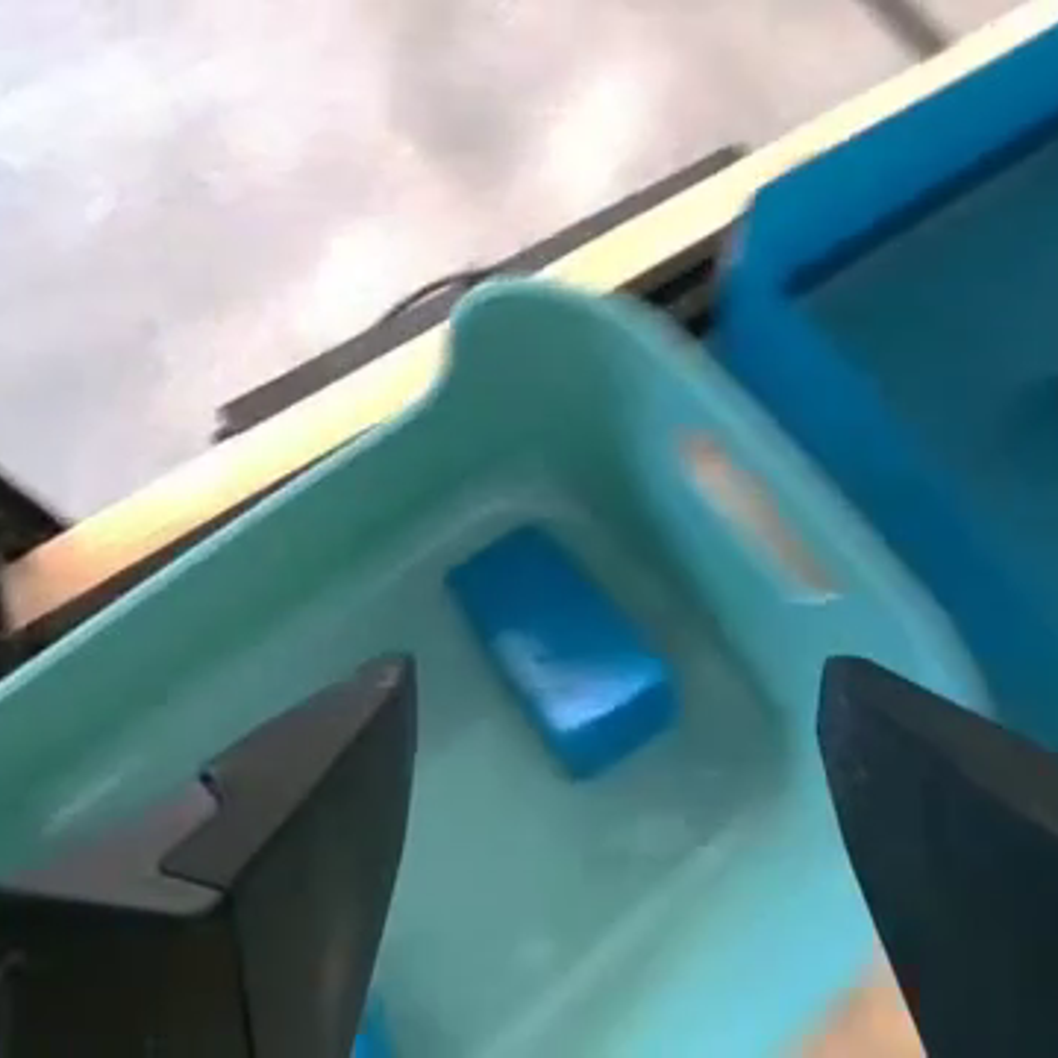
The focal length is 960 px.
(1) To pick up the blue block seen at x=586, y=674, how wide is it across?
A. 3.2 cm B. 12.4 cm C. 7.9 cm D. 5.0 cm
Solution: A
(2) What's your best estimate of how long the blue block seen at x=586, y=674 is?
A. 3.5 cm B. 6.2 cm
Solution: B
(3) What's the distance to the blue block seen at x=586, y=674 from the camera position?
A. 13.1 cm B. 23.0 cm
Solution: B
(4) From this vantage point, how far off is the teal bin seen at x=624, y=921?
A. 15.0 cm B. 23.0 cm
Solution: B
